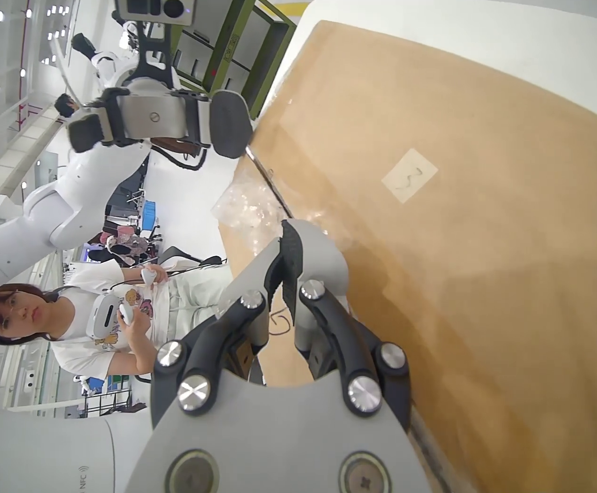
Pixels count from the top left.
Input: camera to the spot at pixel (370, 118) distance pls
Output: 123 millimeters
Input: Depth to the spot at pixel (417, 191), please.
Output: 101 millimeters
Input: What's the camera's distance to the spot at pixel (300, 30)?
Output: 423 millimeters
Input: Where along the depth axis is the spot at pixel (279, 258), counting from the camera?
Output: 106 millimeters
